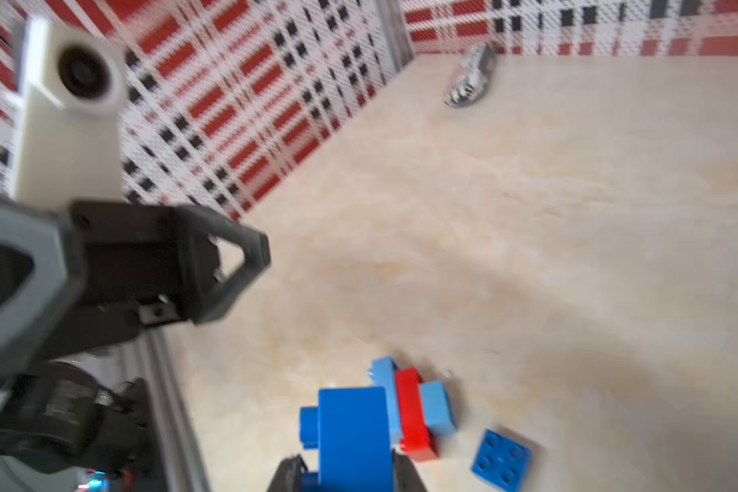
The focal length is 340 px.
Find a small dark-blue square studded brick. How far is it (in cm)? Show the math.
Position in the image: (502, 461)
Endpoints: (491, 485), (512, 441)
Span in the image = √((512 − 491)² + (485 − 441)²) = 49 px
Real span ≈ 3.2 cm
Depth = focal length × real span / span in the image = 340 × 3.2 / 49 = 22.2 cm
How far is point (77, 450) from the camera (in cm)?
32.6
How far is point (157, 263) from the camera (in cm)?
19.3
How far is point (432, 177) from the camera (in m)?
0.479
